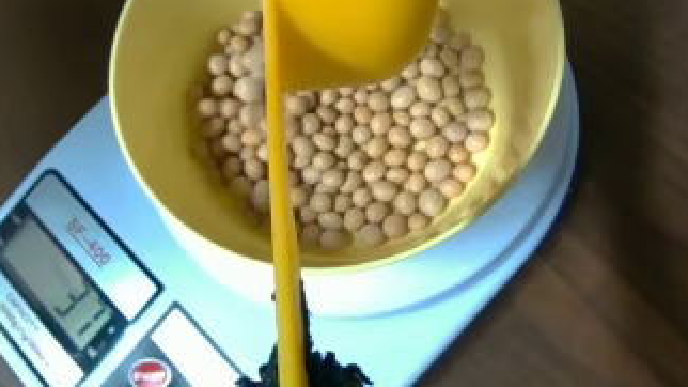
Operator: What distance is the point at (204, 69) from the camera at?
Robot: 217 millimeters, roughly.
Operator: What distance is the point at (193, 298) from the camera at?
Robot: 228 millimeters, roughly.
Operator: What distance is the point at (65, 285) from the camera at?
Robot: 240 millimeters, roughly.
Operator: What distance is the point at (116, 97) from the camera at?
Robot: 183 millimeters, roughly.
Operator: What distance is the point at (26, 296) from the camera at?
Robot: 242 millimeters, roughly.
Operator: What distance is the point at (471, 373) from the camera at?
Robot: 232 millimeters, roughly.
